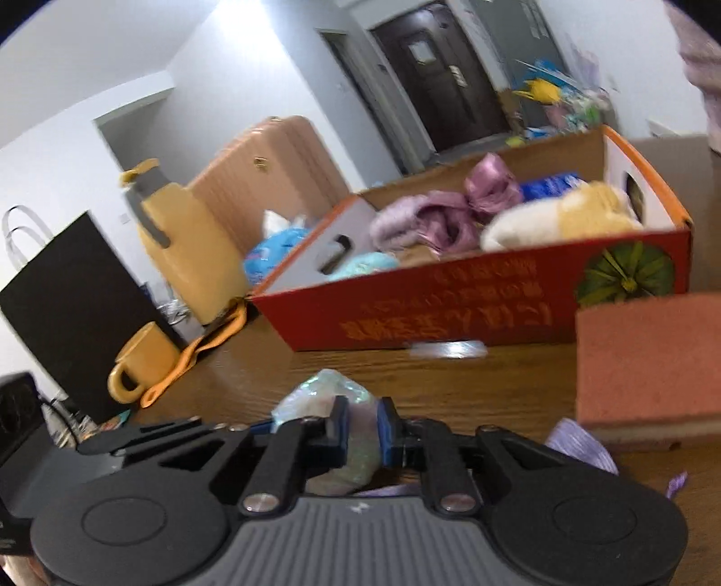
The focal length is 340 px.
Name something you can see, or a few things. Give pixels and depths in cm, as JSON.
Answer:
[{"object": "yellow mug", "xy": [140, 361], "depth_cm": 44.3}, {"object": "brick-red sponge", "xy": [649, 365], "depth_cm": 10.1}]

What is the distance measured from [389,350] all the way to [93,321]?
52.3 centimetres

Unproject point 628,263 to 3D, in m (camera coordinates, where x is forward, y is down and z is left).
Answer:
(0.119, -0.029, -0.126)

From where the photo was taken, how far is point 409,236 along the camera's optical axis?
0.364 metres

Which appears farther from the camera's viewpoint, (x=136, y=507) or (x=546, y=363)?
(x=546, y=363)

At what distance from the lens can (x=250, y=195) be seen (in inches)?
20.88

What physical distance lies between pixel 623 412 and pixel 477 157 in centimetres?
30.9

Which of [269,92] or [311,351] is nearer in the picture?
[311,351]

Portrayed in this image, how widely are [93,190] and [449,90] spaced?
4.182 m

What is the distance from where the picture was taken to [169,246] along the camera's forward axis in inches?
18.14

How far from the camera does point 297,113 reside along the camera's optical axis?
236.6 cm

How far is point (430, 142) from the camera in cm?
411.7

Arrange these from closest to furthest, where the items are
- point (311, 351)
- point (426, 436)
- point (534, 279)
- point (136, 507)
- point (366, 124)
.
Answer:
point (136, 507) → point (426, 436) → point (534, 279) → point (311, 351) → point (366, 124)

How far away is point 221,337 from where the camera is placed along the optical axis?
0.452m

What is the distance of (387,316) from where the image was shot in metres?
0.223

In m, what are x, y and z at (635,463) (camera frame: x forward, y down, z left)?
(0.101, 0.061, -0.120)

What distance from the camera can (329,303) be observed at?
0.239m

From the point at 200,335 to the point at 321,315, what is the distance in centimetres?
37.6
